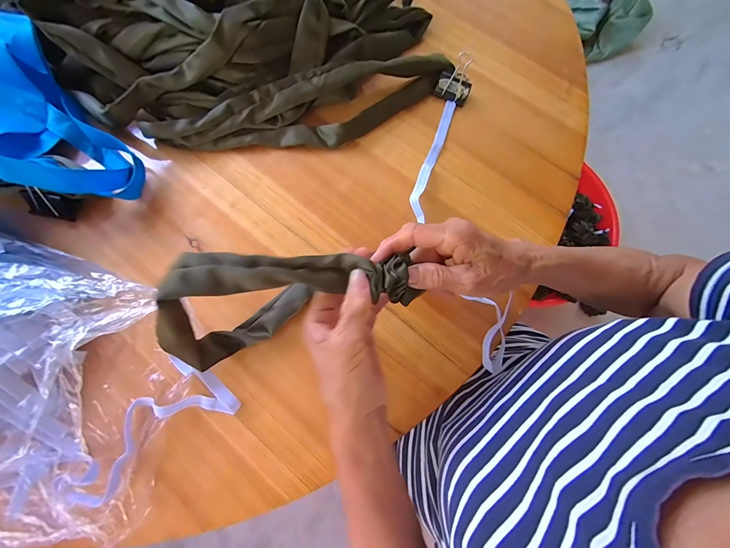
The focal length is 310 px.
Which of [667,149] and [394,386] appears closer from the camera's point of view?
[394,386]

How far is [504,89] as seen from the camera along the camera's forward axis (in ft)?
1.33

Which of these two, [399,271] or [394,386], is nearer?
[399,271]

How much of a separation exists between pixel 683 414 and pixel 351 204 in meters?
0.32

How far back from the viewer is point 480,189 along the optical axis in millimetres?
372

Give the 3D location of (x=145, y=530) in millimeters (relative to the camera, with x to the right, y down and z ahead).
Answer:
(-201, 234, 282)

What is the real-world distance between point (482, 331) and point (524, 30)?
0.43 metres

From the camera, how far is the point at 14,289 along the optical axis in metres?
0.28

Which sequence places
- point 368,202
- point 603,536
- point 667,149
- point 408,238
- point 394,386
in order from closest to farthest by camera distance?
1. point 603,536
2. point 408,238
3. point 394,386
4. point 368,202
5. point 667,149

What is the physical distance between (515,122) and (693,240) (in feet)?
4.78

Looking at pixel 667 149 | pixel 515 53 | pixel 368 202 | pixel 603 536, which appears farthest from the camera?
pixel 667 149

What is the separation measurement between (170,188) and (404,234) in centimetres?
30.9

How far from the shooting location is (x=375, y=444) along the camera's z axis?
230 mm

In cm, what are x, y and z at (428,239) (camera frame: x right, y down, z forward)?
(4.9, -2.6, 23.6)

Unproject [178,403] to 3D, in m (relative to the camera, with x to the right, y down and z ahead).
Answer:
(-0.185, 0.128, 0.306)

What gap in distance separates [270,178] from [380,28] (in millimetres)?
250

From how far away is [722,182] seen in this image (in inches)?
47.50

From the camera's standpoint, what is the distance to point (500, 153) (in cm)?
38.2

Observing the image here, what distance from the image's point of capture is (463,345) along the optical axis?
1.076ft

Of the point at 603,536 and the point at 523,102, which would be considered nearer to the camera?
the point at 603,536

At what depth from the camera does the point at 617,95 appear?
126.1cm

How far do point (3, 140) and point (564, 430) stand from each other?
612mm

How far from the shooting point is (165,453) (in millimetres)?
301
